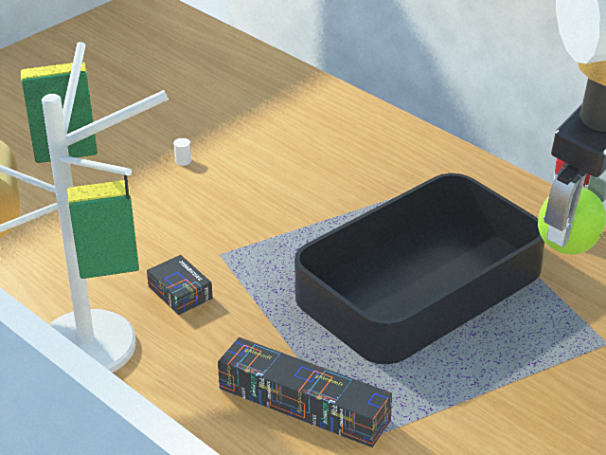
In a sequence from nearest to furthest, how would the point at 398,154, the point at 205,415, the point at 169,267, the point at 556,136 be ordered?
the point at 556,136 → the point at 205,415 → the point at 169,267 → the point at 398,154

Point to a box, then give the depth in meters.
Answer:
[179,284], 1.578 meters

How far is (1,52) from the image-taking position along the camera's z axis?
2.068 meters

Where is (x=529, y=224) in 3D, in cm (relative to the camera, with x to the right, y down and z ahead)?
(27.3, -0.4, 162.4)

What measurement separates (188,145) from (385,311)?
1.314ft

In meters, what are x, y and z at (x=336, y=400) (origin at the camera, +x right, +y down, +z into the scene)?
(0.035, 0.179, 1.400)

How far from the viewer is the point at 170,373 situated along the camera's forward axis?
1498 millimetres

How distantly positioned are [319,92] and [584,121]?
67.0 cm

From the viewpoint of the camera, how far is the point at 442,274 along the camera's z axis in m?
1.624

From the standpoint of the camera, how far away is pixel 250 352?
4.792 feet

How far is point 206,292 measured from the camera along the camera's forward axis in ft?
5.203

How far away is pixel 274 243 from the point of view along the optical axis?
1682 millimetres

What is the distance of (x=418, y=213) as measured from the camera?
169.1cm

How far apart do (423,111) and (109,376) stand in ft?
4.587

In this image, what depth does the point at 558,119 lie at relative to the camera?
6.503ft

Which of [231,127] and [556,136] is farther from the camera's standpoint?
[231,127]

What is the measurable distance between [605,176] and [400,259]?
29.4 cm

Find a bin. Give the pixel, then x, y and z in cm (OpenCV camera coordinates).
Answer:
[418, 266], at (13.9, 4.8, 163.6)

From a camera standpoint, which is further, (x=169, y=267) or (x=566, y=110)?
(x=566, y=110)
